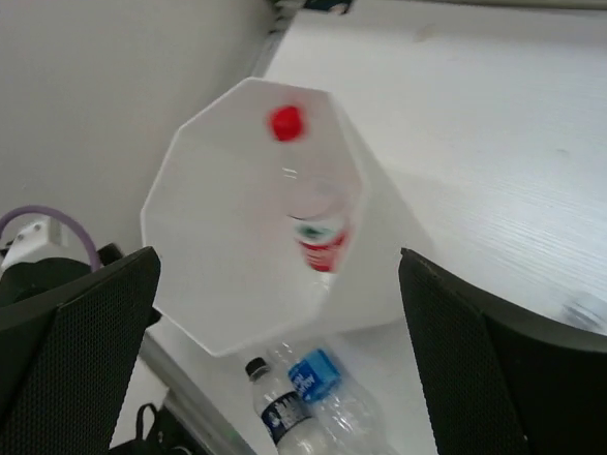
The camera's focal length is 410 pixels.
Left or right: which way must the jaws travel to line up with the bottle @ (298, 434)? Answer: Right.
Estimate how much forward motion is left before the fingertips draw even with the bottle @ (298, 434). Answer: 0.9 in.
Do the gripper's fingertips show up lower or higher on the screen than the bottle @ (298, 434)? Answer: Higher.
